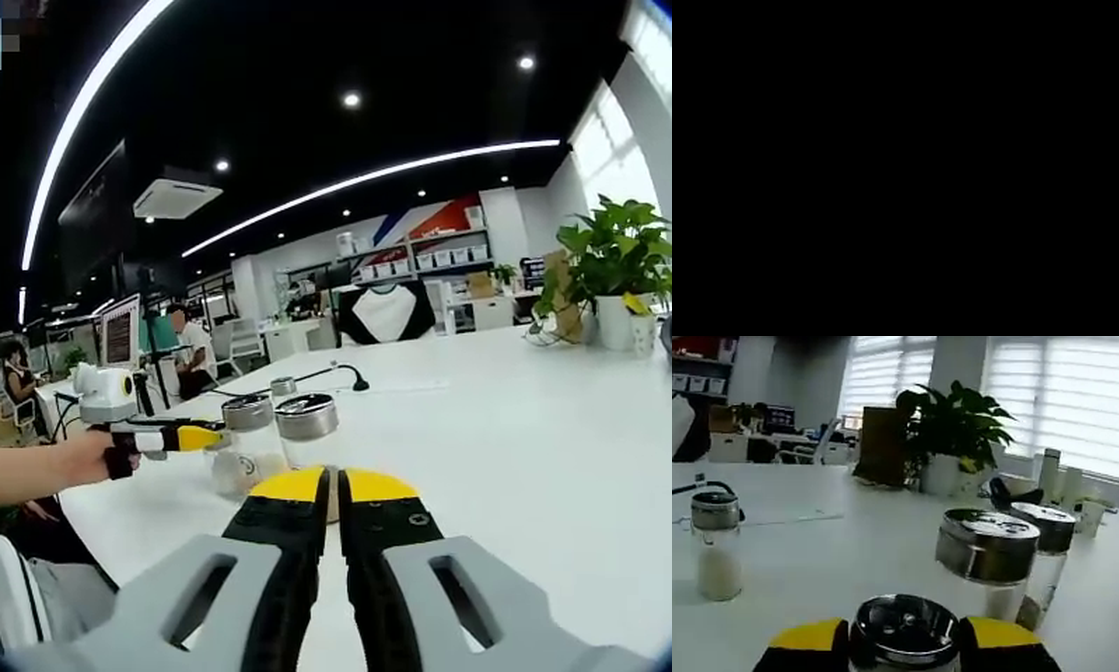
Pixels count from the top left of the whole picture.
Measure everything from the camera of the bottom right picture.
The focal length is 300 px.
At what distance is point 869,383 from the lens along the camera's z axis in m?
3.70

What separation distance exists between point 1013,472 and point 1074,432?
0.61m

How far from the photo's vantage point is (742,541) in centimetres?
35.0

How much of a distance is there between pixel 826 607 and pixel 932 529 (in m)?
0.32

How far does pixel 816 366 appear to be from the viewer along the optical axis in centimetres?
462.3

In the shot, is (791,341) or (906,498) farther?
(791,341)

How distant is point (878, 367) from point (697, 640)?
3907mm

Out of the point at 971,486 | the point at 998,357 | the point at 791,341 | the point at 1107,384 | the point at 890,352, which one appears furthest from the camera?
the point at 791,341

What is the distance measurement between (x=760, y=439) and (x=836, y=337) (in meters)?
2.57

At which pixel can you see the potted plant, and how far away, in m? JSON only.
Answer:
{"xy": [947, 437], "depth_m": 0.869}

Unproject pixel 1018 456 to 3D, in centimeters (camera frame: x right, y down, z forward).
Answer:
(101.5, -38.6, 229.1)

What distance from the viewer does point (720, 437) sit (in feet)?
7.64

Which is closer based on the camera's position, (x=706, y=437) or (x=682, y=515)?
(x=682, y=515)

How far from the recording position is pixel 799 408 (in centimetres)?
500.5

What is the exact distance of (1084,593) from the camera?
1.082ft

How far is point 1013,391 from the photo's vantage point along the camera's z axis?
2.30m

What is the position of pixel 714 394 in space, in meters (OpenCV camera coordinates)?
(-2.867, -1.672, 3.821)

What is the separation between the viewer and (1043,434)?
7.035 ft
